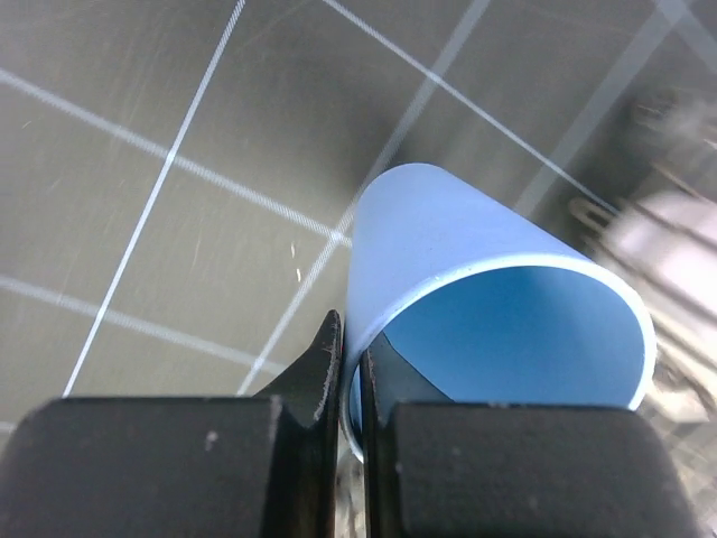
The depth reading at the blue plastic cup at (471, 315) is 19 cm.
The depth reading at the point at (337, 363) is 10 cm.
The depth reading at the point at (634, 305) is 11 cm.
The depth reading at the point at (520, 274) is 18 cm.
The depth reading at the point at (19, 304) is 25 cm.
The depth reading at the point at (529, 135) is 27 cm.
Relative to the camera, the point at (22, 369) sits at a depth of 27 cm.
